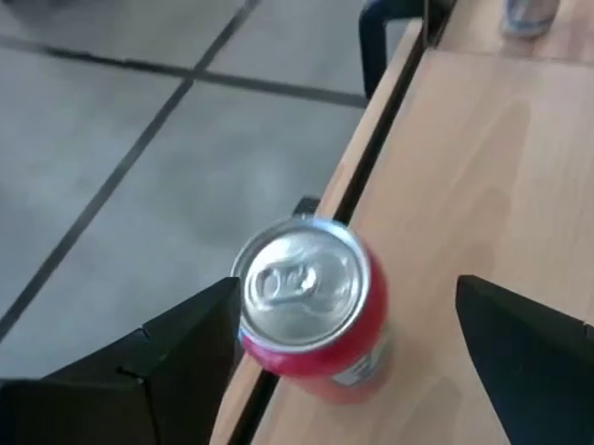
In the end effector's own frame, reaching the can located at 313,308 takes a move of 0.011 m to the left, 0.018 m down and 0.024 m forward.
